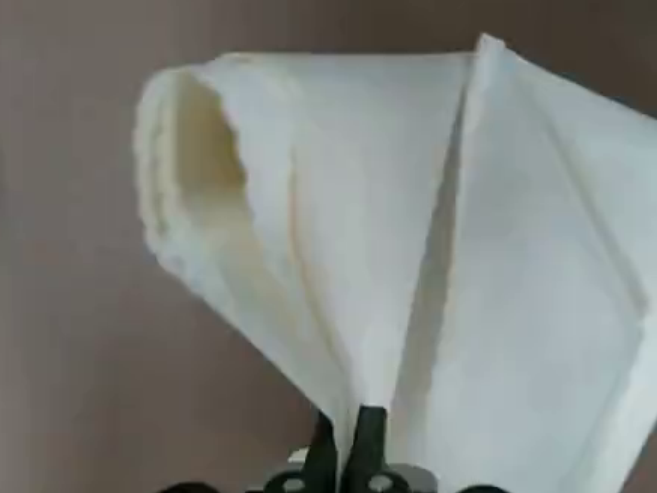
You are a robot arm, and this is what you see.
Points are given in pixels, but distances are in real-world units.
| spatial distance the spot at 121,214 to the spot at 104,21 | 100 mm |
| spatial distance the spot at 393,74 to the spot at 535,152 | 71 mm |
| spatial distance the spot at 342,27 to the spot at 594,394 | 219 mm |
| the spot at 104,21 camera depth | 308 mm |
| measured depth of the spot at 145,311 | 346 mm |
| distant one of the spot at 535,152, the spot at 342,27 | the spot at 342,27 |
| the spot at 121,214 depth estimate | 333 mm |
